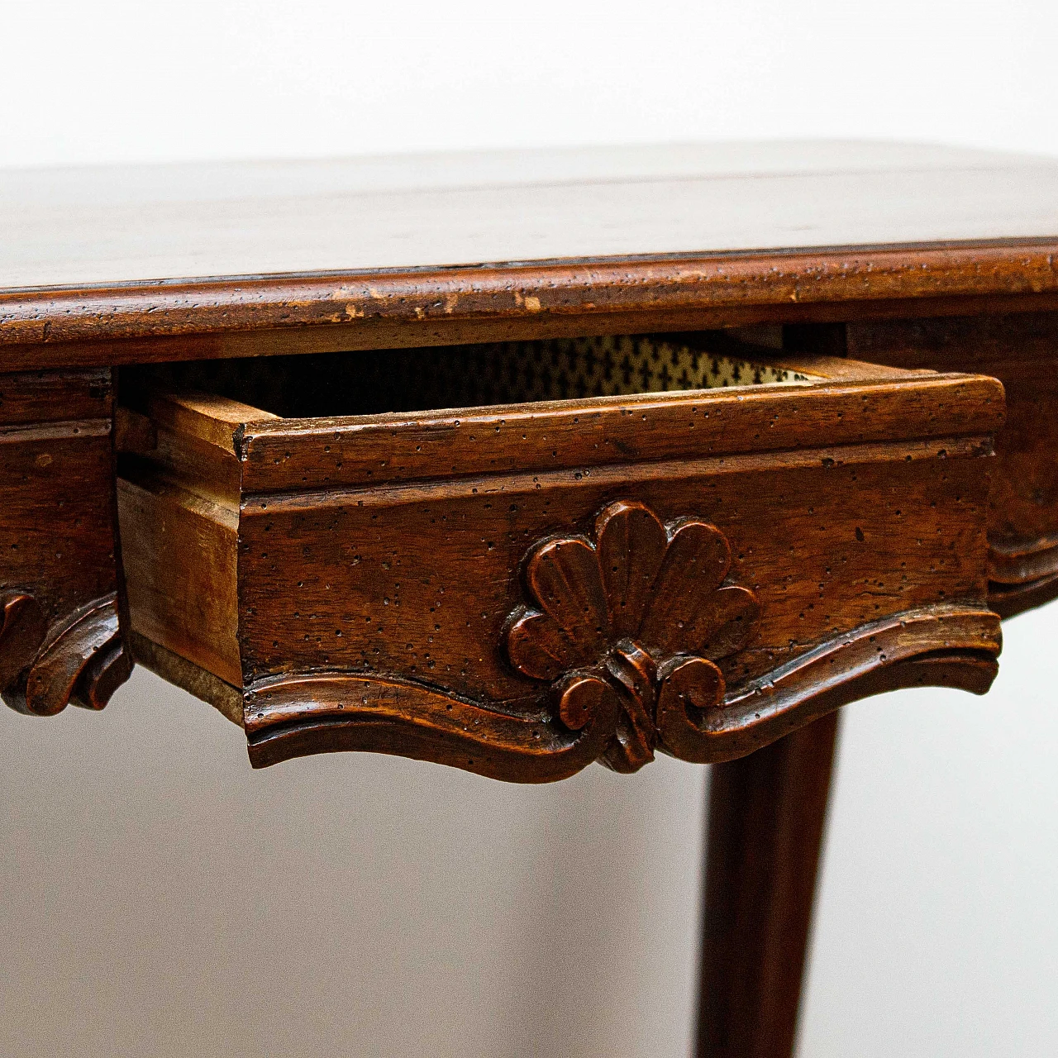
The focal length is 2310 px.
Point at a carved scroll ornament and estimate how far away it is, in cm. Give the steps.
Pixel: (619, 664)
Edges: (244, 717), (994, 617)
Apparent span = √((994 − 244)² + (717 − 617)²) = 757 px
Actual span ≈ 37.9 cm
Depth = focal length × actual span ÷ apparent span = 2310 × 37.9 ÷ 757 = 115.7 cm
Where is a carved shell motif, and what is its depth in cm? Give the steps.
Pixel: (631, 623)
Edges: (558, 712), (710, 526)
Apparent span = √((710 − 558)² + (712 − 526)²) = 240 px
Actual span ≈ 12.0 cm
Depth = focal length × actual span ÷ apparent span = 2310 × 12.0 ÷ 240 = 115.5 cm
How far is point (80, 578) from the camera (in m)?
1.16
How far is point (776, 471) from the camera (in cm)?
116.3
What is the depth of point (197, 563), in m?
1.15
